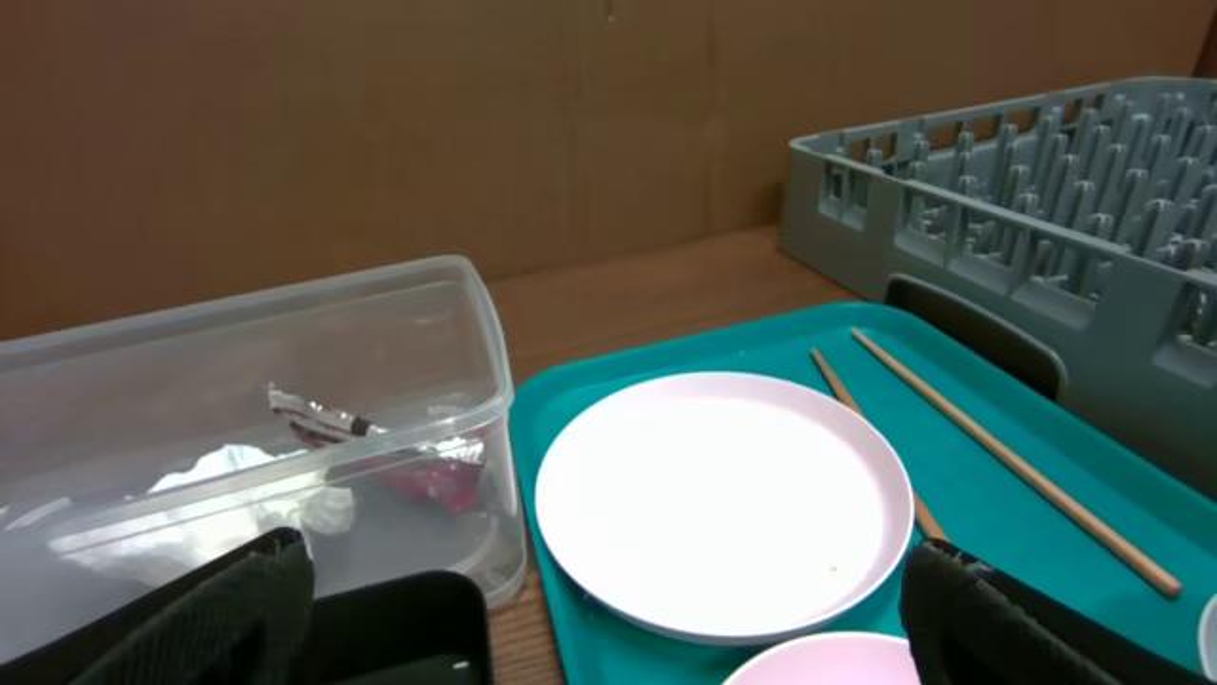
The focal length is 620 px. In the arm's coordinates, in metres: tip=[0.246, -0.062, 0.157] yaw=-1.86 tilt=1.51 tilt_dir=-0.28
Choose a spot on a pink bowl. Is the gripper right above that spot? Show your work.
Pink bowl: pixel (830, 657)
Where the gripper would land: below the picture
Offset right in the picture ~ 0.065 m
Offset up in the picture ~ 0.060 m
Picture right, in the arm's axes = (cos(yaw), sin(yaw)) = (cos(-1.86), sin(-1.86)) = (-0.285, -0.958)
Picture up, in the arm's axes = (-sin(yaw), cos(yaw)) = (0.958, -0.285)
Move = offset right * picture right + offset up * picture up = 0.065 * (-0.285, -0.958) + 0.060 * (0.958, -0.285) = (0.039, -0.079) m
Goal = tip + move = (0.246, -0.062) + (0.039, -0.079) = (0.285, -0.141) m
Length of the move = sqrt(0.039**2 + (-0.079)**2) = 0.088 m
Lined up (within 0.02 m)? 0.088 >= 0.02, so no
